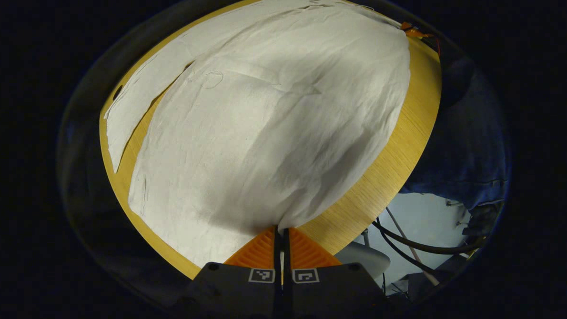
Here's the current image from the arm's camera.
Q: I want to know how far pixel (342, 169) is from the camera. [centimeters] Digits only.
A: 13.0
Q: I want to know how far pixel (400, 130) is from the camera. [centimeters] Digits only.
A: 12.7
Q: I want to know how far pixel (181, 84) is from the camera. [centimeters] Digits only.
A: 14.2
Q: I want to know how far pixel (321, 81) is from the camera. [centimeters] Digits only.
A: 13.3
